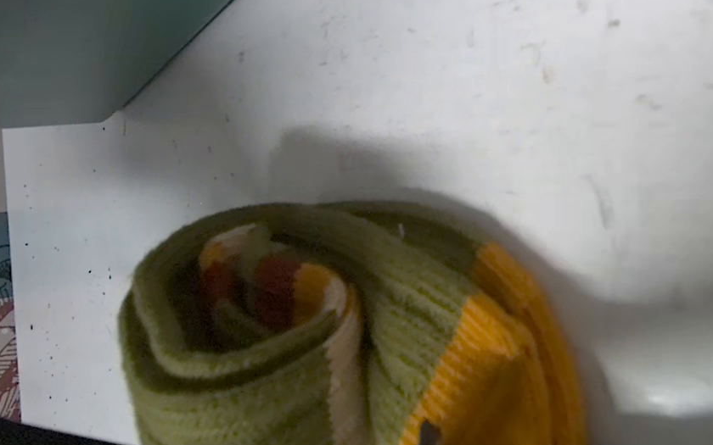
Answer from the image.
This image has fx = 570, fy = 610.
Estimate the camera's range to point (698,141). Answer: Close to 0.067 metres.
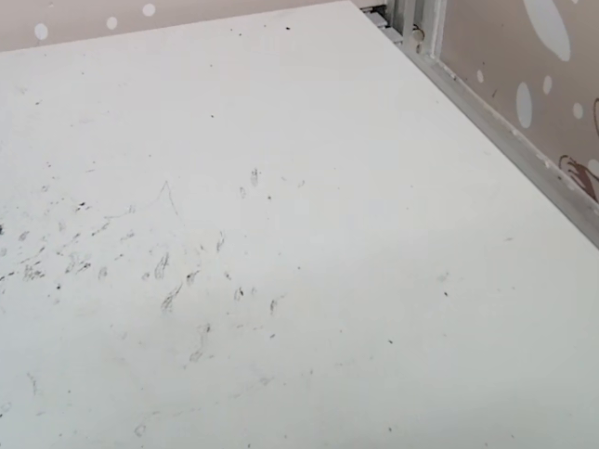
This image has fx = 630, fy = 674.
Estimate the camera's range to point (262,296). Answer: Close to 0.272 metres.
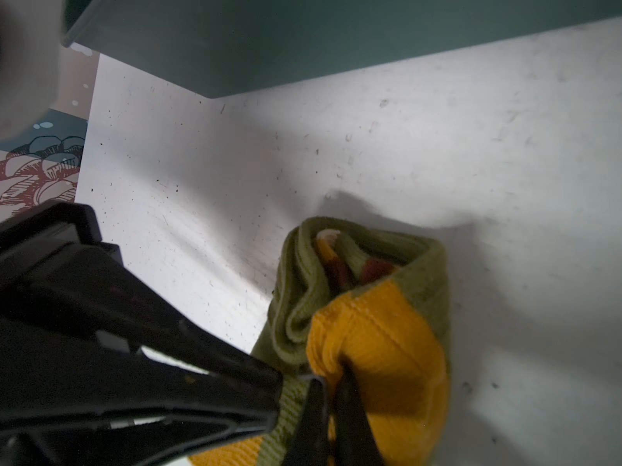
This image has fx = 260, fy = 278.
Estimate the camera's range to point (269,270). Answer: Close to 0.153 metres.
